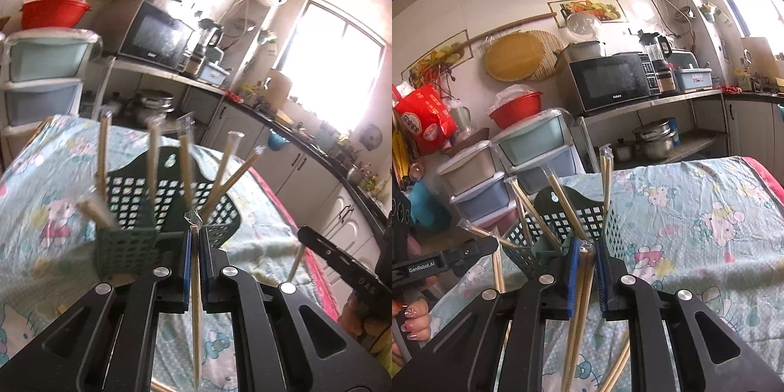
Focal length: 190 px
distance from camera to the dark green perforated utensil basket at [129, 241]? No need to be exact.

7 inches.

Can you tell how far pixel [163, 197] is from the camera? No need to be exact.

10 inches.

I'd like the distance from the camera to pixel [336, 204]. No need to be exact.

44 inches.

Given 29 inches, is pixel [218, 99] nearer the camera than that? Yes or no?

No.

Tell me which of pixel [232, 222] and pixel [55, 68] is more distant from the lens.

Pixel [55, 68].

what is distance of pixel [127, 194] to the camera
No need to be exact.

9 inches.

